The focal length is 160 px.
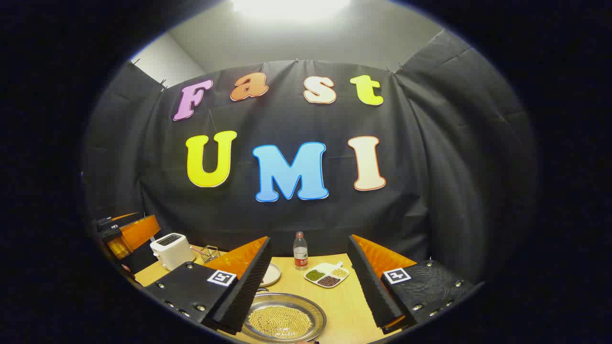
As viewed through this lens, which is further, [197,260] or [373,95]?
[373,95]

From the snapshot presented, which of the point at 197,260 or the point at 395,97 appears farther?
the point at 395,97

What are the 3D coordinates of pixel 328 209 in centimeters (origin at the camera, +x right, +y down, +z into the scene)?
(10.1, 18.4, 71.8)

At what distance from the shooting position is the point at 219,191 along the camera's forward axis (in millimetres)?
692

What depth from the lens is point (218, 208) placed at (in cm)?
68.8

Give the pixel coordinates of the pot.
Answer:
[284,320]

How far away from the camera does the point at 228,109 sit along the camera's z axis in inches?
27.55

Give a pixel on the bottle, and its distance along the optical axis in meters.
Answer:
(300, 252), 0.574 meters

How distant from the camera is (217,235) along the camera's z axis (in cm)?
67.9

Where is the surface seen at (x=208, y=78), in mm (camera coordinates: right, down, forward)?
(-677, -762, 680)

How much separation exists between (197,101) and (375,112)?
106.9 cm

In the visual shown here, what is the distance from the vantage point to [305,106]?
72.3 centimetres

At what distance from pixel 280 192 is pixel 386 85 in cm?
97.3

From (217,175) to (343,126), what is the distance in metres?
0.692

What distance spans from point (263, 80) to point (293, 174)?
0.658m

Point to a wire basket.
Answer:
(208, 252)

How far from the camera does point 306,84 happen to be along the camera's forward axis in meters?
0.728

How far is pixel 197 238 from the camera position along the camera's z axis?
645mm

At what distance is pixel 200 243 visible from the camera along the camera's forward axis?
0.648 m

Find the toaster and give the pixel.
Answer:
(171, 250)
